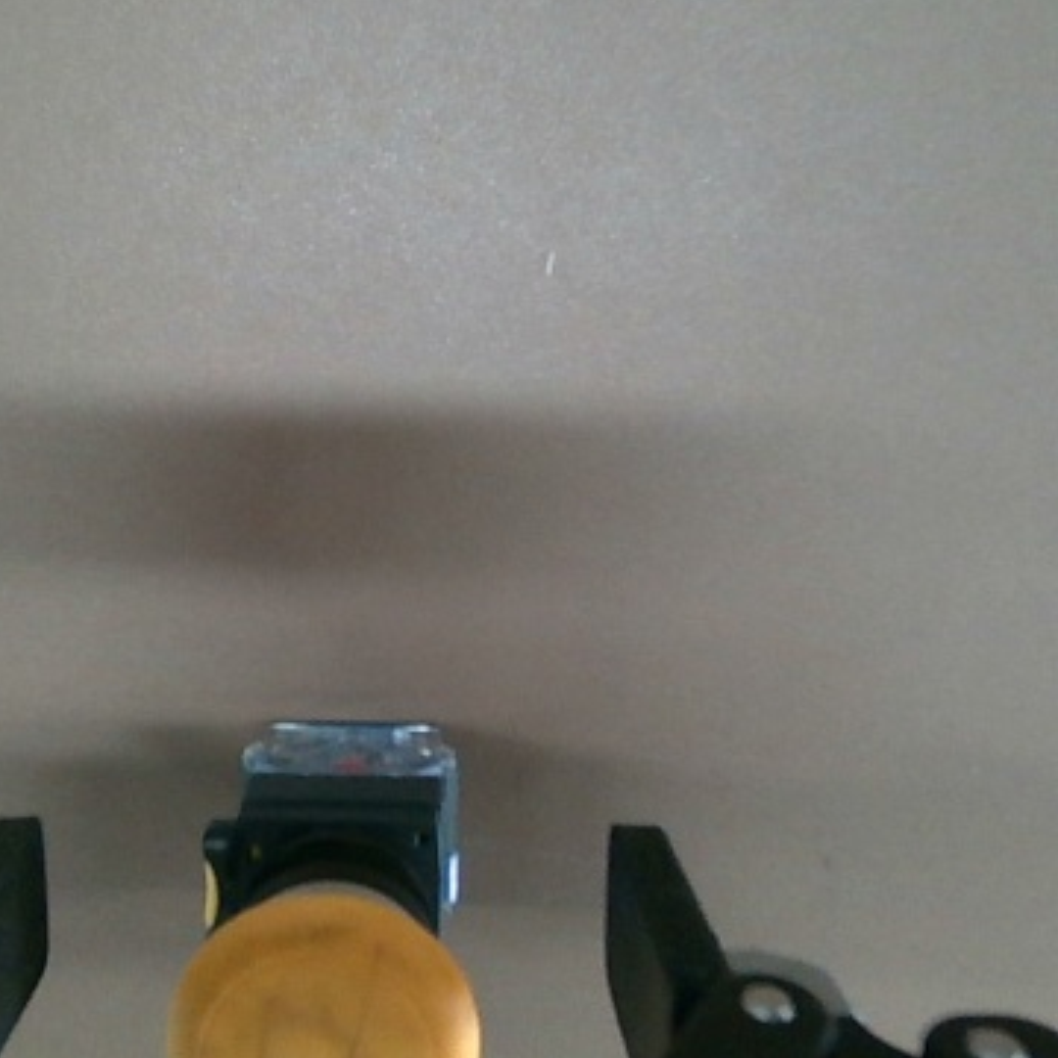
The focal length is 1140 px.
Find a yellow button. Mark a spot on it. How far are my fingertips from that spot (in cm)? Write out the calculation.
Where the fingertips would meet: at (335, 868), depth ≈ 16.4 cm
Yellow button: at (327, 1024), depth ≈ 13.7 cm
Forward = object depth − fingertip depth = 13.7 − 16.4 = -2.7 cm
Right of the fingertips ≈ 0.1 cm
Down from the fingertips ≈ 0.9 cm
Distance = √(forward² + right² + down²) = √((-2.7)² + 0.1² + 0.9²) = 2.8 cm
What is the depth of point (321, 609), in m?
0.21
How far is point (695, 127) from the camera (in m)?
0.20
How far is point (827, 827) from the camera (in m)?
0.22
